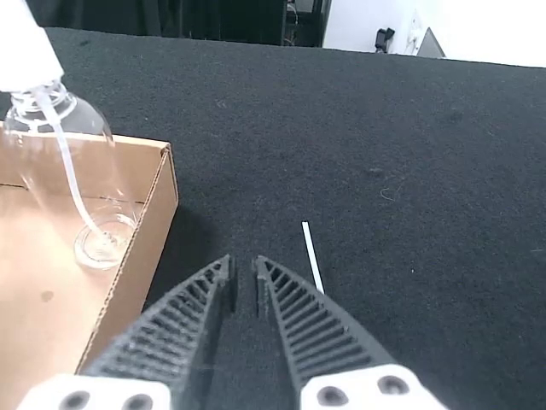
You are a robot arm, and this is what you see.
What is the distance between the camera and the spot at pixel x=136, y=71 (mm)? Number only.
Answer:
387
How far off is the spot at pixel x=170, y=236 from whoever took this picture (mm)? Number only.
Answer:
264
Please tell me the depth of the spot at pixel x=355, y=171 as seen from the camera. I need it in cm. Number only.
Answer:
31.1
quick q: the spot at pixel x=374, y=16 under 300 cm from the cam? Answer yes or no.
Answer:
yes
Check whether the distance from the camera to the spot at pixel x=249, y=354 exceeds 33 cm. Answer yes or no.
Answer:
no
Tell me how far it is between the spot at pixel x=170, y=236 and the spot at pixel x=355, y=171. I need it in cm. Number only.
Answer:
15.3
